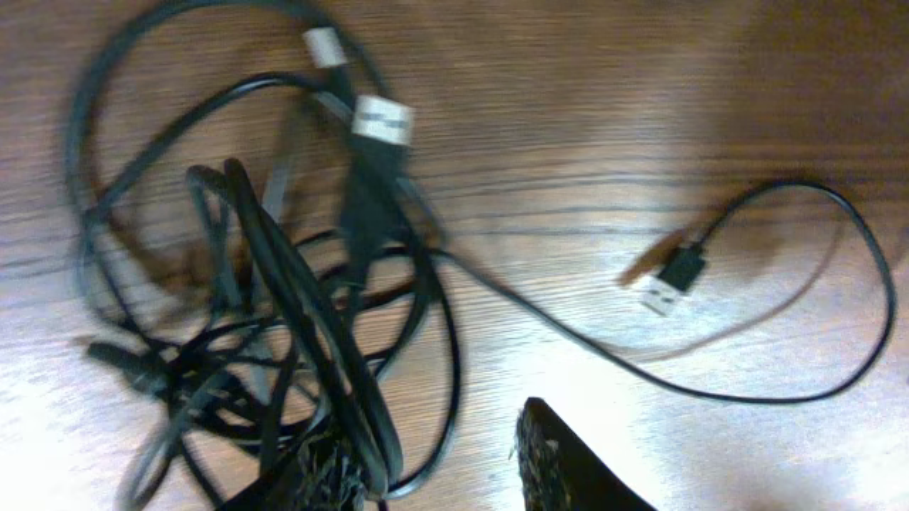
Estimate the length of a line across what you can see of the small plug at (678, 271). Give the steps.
Actual span ≈ 3.4 cm
Edge pixels: (652, 308), (698, 245)
Span in the image = √((698 - 652)² + (308 - 245)²) = 78 px
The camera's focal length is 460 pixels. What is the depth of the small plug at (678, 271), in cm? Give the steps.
Depth = focal length × actual span / span in the image = 460 × 3.4 / 78 = 20.1 cm
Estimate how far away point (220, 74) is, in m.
0.133
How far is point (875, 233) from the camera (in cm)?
23.3
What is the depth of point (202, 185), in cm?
13.9
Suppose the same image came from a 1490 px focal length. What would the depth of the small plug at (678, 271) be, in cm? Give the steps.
Depth = focal length × actual span / span in the image = 1490 × 3.4 / 78 = 64.9 cm
